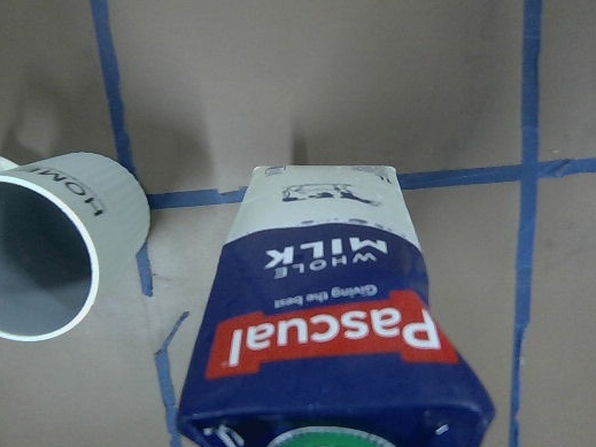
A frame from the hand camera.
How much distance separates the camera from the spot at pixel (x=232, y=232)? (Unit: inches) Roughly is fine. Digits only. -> 8
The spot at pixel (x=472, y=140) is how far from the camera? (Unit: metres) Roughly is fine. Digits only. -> 0.32
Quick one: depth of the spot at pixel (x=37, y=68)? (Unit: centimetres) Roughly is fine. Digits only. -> 32
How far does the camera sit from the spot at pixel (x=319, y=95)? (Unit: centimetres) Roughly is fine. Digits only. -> 32
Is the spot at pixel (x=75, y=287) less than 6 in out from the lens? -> no
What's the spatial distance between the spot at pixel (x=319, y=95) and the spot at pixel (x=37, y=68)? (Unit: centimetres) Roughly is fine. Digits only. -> 17
